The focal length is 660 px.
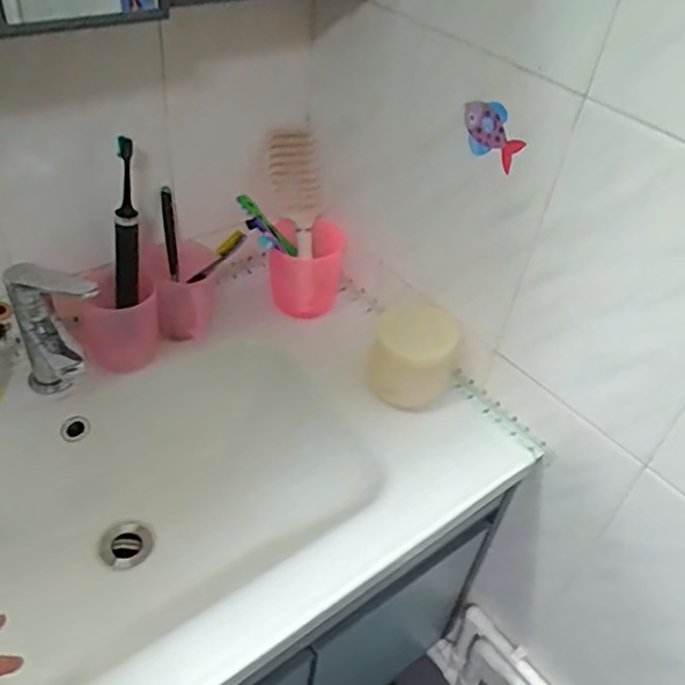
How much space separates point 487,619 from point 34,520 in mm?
643

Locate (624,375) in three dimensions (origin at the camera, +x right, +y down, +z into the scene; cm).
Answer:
(27.0, 3.2, 63.2)

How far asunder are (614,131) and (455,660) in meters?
0.849

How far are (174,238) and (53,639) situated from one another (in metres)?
0.470

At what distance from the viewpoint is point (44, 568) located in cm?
73.9

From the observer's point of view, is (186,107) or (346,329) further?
(346,329)

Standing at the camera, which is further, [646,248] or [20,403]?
[20,403]

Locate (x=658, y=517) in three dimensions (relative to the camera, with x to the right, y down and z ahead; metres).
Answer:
(0.318, 0.176, 0.662)

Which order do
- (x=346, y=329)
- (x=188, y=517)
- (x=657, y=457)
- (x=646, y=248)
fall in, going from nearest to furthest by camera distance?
(x=646, y=248) < (x=657, y=457) < (x=188, y=517) < (x=346, y=329)

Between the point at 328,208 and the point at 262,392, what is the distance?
0.267 m

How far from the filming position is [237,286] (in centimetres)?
94.7

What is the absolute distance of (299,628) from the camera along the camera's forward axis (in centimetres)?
58.1

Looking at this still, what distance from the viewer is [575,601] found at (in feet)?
2.604

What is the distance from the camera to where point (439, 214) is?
76.4 centimetres

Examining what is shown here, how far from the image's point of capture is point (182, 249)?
0.866 metres

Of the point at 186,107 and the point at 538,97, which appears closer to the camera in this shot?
the point at 538,97

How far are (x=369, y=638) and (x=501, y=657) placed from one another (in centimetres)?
19.5

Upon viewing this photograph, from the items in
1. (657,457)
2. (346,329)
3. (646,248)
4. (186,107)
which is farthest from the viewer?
(346,329)

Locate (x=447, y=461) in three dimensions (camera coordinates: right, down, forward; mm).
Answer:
(118, 134, 743)

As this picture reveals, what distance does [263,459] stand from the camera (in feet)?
2.782

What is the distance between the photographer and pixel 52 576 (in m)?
0.735

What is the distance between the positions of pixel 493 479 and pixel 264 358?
335 millimetres

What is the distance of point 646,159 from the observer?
1.789 ft
